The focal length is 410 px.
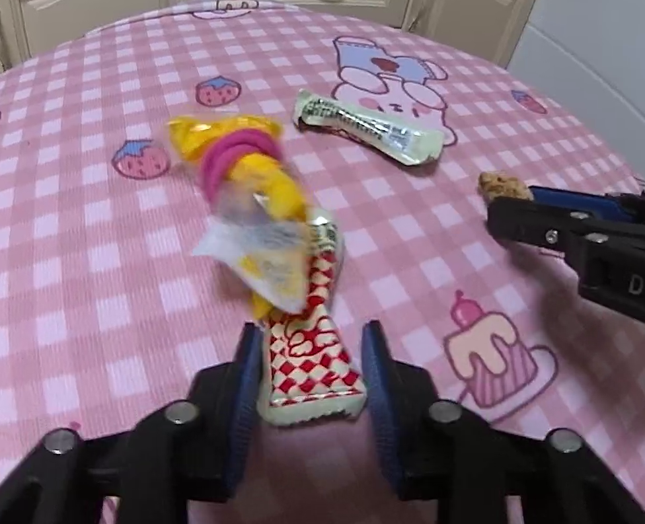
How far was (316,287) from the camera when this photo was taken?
0.451ft

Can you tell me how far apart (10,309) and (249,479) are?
104 mm

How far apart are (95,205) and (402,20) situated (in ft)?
2.686

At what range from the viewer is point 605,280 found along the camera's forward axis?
0.097 meters

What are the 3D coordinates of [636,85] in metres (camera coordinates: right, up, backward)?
(0.720, 0.381, -0.654)

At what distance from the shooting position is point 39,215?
0.468 feet

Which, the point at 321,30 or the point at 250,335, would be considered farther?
the point at 321,30

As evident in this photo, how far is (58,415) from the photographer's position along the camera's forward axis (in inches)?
4.01

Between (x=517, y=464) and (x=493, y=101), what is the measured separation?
26.1 centimetres

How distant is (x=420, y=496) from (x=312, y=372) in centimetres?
5.7

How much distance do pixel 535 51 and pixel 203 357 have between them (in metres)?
1.134

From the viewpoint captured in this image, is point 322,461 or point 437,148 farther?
point 437,148

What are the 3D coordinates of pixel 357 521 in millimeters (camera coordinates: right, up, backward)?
(11, -76, -102)

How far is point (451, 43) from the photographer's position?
85.2 centimetres

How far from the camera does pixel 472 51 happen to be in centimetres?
89.4

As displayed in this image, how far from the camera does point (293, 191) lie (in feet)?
0.419

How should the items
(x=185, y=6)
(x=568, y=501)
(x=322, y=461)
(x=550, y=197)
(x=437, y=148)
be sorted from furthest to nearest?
(x=185, y=6), (x=437, y=148), (x=550, y=197), (x=322, y=461), (x=568, y=501)

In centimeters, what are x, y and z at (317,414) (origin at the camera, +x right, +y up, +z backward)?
(-0.1, -4.6, -11.6)

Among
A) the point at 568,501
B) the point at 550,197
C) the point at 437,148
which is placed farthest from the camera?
the point at 437,148

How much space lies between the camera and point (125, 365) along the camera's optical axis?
0.117 meters

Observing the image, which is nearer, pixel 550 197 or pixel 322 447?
pixel 322 447

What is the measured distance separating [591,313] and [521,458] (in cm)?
12.4

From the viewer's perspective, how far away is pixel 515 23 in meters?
0.856
